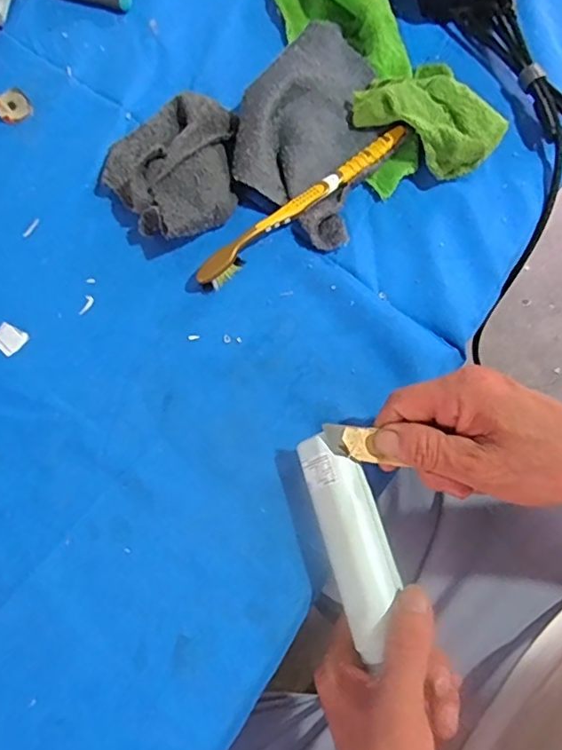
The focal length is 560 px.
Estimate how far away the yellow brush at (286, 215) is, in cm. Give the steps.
Opposite edges: (197, 284), (405, 127)
Physical span parallel to the image plane ~ 18.3 cm
Span in the image = sqrt((405 - 197)**2 + (284 - 127)**2) = 261 px
Distance from the camera = focal length * physical span / span in the image = 560 * 18.3 / 261 = 39.3 cm
